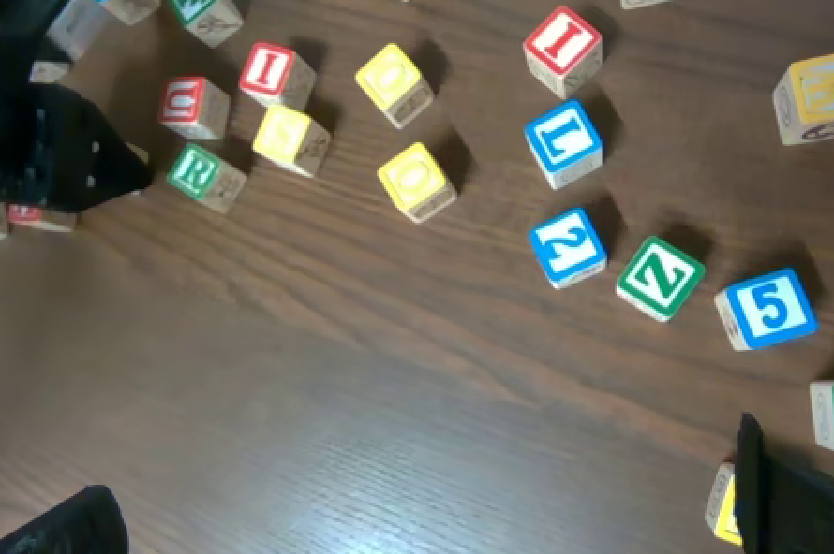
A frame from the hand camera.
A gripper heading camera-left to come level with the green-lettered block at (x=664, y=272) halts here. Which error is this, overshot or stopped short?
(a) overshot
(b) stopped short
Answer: (a)
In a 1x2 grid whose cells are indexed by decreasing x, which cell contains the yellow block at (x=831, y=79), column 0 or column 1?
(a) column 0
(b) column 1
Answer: (a)
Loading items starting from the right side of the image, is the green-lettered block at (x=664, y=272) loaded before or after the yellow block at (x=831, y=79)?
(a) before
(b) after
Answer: (b)
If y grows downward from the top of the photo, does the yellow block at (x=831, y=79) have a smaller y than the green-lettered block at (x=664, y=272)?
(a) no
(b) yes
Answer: (b)
